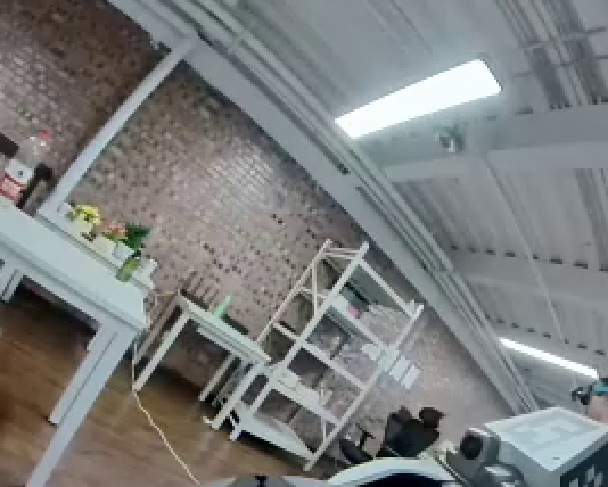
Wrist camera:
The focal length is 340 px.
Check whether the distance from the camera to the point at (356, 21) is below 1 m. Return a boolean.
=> false
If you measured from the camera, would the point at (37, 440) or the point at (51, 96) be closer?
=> The point at (37, 440), I think.
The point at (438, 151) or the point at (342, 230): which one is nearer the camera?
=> The closer one is the point at (438, 151).
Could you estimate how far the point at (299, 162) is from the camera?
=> The camera is 3.41 m from the point at (299, 162).
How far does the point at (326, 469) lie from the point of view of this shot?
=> I'd estimate 2.84 m.
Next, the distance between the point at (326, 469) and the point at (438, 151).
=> Around 3.03 m, point to point.
